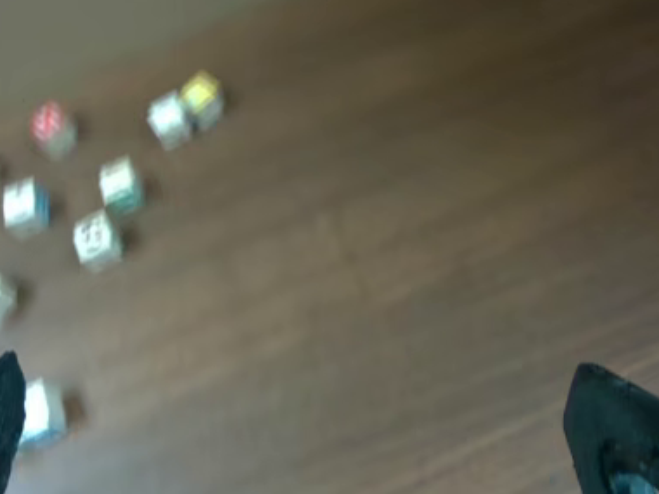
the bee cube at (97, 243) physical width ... 3.9 cm
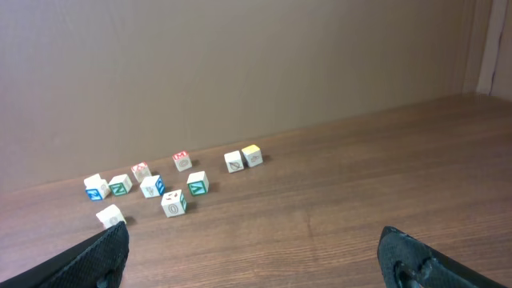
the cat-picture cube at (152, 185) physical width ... 3.9 cm
